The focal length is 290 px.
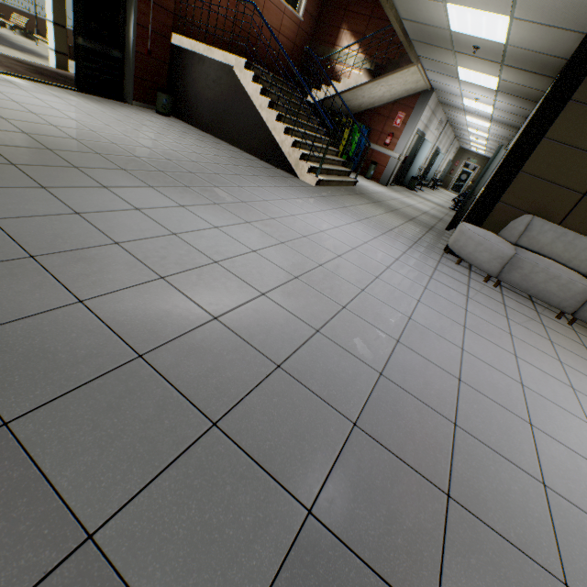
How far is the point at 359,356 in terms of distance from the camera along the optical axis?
78.3 inches

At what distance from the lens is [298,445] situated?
1309mm

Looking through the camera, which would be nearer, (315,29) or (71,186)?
(71,186)

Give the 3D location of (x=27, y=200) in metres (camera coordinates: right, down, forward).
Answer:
(-1.99, -0.70, 2.20)

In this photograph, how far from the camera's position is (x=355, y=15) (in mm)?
10180

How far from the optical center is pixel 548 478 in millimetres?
1650

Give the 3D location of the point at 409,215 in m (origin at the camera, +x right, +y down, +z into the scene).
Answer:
(2.97, -1.99, 7.52)

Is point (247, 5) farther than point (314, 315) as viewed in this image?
Yes

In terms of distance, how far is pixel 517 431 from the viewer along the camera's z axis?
190 cm

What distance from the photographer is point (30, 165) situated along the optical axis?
2693 mm

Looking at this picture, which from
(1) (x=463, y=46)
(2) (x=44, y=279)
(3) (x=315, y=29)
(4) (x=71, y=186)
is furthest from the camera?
(3) (x=315, y=29)

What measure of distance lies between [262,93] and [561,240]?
6383 mm

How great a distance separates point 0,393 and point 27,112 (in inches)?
188

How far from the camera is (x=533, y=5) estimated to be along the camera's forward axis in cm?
379

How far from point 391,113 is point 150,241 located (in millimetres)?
11187

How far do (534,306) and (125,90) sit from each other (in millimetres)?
9695

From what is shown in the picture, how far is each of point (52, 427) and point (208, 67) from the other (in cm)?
852

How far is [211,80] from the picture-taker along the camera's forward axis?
7.12 meters

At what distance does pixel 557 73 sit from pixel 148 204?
7.35 metres

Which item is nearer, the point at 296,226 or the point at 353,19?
the point at 296,226

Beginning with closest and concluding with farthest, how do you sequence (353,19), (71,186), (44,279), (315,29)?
1. (44,279)
2. (71,186)
3. (353,19)
4. (315,29)

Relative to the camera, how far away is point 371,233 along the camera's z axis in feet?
15.8

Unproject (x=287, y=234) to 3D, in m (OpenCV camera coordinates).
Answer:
(-0.07, -0.70, 3.46)
